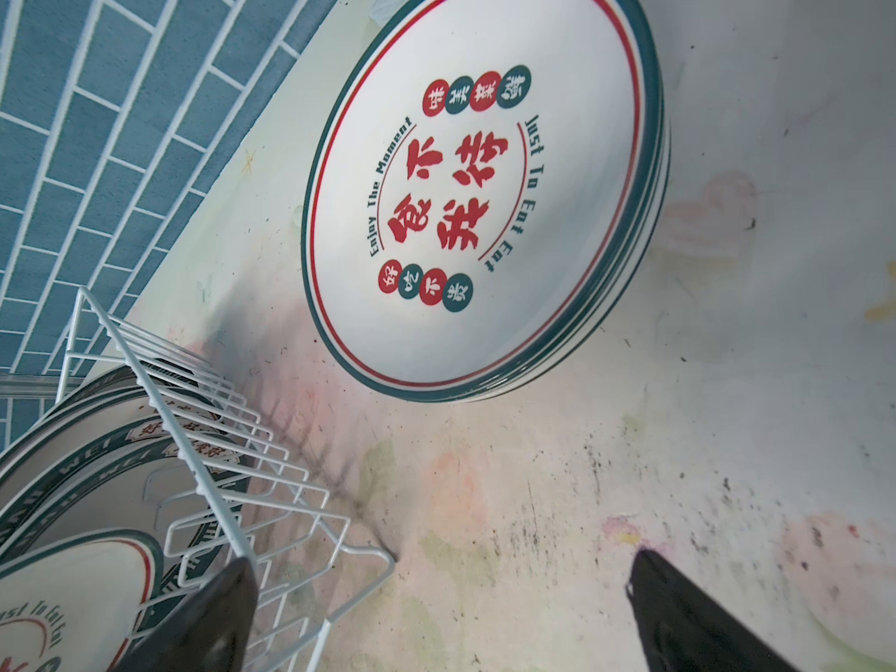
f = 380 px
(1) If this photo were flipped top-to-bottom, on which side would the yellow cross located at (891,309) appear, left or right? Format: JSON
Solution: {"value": "right"}
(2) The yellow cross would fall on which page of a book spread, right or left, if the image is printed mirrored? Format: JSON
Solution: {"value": "left"}
